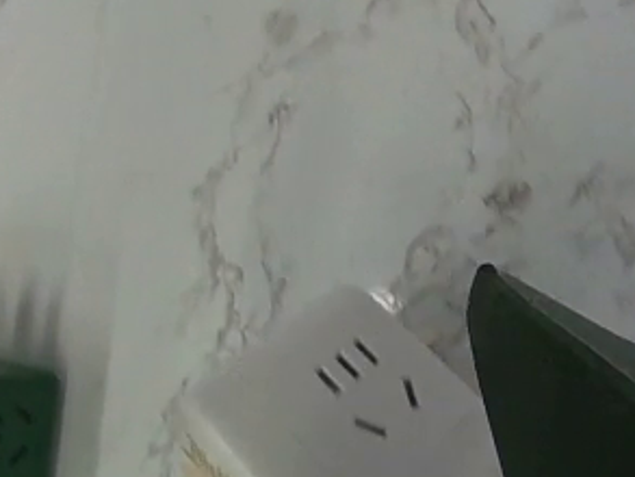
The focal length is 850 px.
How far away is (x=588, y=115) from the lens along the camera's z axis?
0.791ft

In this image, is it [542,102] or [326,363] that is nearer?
[326,363]

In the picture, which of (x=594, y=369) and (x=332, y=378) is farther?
(x=332, y=378)

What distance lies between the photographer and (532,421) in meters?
0.12

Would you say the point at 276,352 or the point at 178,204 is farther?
the point at 178,204

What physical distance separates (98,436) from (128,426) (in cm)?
1.4

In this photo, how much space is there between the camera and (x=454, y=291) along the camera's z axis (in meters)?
0.25

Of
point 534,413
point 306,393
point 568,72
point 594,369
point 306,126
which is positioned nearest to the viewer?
point 594,369

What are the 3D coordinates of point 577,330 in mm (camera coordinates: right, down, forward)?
(34, 12, 117)

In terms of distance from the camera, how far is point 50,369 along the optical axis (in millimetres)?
310

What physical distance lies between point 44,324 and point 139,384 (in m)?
0.05

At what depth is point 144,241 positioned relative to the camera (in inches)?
11.78

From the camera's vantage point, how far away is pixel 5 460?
279 millimetres

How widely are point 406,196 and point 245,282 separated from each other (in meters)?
0.06

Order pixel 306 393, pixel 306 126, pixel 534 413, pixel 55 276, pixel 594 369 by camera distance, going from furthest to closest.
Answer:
pixel 55 276 > pixel 306 126 > pixel 306 393 > pixel 534 413 > pixel 594 369

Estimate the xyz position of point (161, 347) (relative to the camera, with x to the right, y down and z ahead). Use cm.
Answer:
(-5.4, 3.7, 29.1)

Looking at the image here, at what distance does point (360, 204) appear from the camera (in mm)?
266

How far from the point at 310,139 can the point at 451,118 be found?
46 mm

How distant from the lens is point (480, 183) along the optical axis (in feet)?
0.83

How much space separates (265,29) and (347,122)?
4.7cm

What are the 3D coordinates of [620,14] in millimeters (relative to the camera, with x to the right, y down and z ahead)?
(84, -63, 240)

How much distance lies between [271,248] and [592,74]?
4.34 inches

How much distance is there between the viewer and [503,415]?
0.446 feet
